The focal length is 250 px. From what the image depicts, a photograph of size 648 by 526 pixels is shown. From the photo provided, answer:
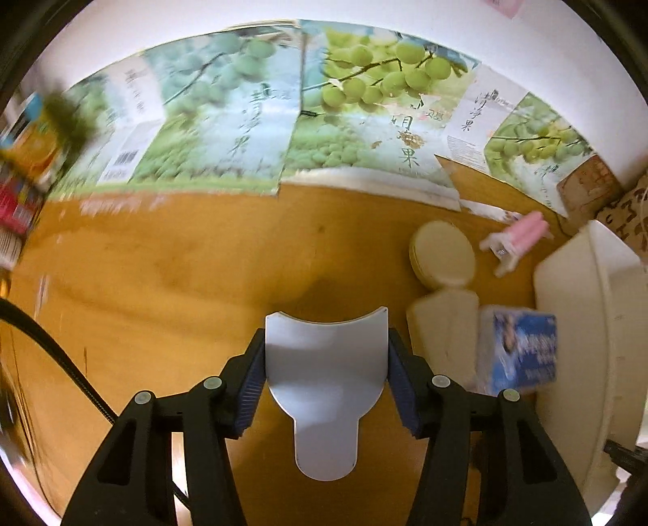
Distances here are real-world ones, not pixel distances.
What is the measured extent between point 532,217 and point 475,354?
0.519ft

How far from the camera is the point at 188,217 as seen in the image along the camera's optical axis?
0.543 feet

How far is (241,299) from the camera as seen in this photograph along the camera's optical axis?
150 millimetres

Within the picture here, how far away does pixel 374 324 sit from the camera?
99 mm

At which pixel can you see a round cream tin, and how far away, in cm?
[444,253], 15.7 cm

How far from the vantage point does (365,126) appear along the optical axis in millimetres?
213

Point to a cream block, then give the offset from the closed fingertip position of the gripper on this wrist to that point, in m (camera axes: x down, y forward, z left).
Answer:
[444,336], offset (0.004, -0.001, -0.070)

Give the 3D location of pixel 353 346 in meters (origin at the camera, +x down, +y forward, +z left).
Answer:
(0.030, 0.094, -0.011)

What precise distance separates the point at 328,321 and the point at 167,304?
10.9cm

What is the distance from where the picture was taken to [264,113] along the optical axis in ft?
0.680

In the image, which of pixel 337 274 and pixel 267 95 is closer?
pixel 337 274

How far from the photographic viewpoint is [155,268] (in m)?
0.151

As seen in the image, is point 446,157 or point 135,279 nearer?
point 135,279

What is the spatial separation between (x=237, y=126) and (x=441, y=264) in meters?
0.216

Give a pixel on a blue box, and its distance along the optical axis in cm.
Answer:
[521,350], 12.0 cm

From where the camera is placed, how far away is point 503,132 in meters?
0.190

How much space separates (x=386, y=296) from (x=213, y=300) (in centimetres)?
11.3

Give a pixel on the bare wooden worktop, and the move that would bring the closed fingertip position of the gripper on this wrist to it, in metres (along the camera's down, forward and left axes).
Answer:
(162,283), offset (-0.025, 0.017, 0.113)

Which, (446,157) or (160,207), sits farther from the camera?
(446,157)

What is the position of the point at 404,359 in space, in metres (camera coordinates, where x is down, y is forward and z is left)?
(0.034, 0.088, -0.031)

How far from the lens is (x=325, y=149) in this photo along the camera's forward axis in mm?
197
